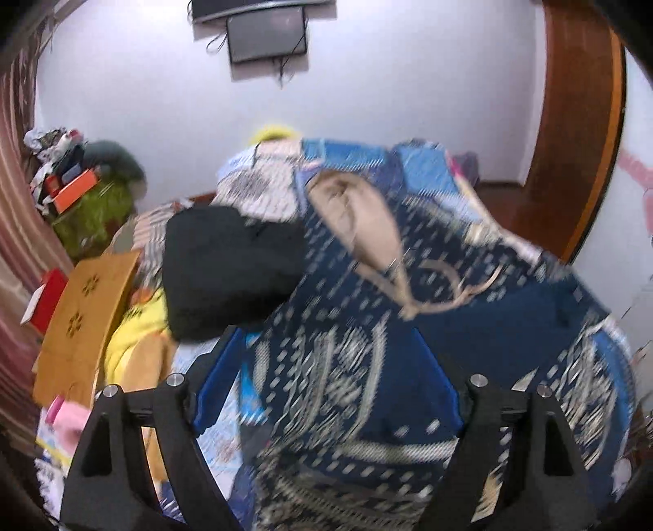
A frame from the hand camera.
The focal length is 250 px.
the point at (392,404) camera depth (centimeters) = 23
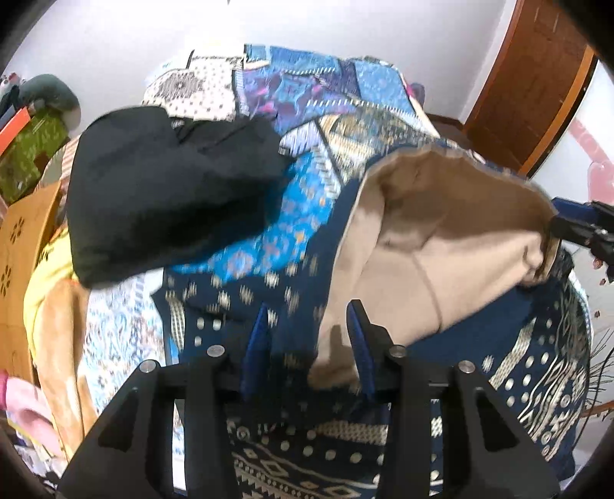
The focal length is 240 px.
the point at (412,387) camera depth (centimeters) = 6
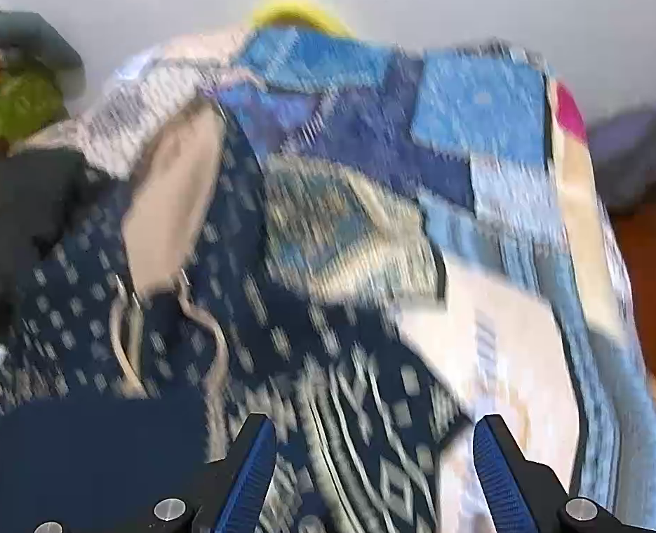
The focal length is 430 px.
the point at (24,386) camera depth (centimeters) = 32
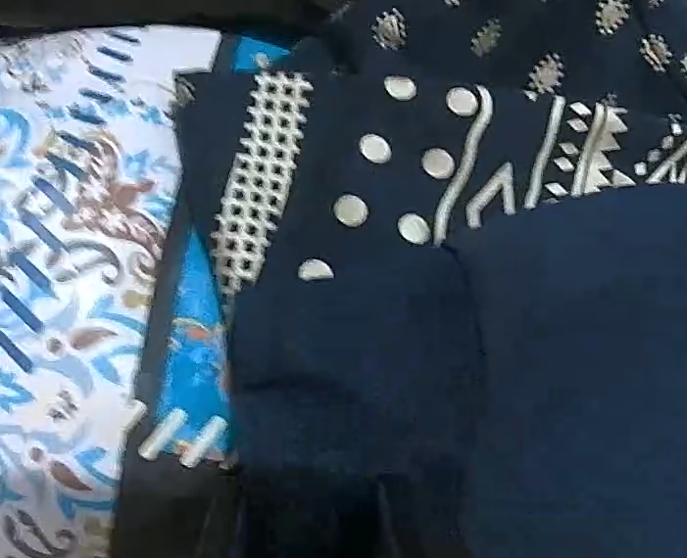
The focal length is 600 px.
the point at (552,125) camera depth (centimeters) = 16
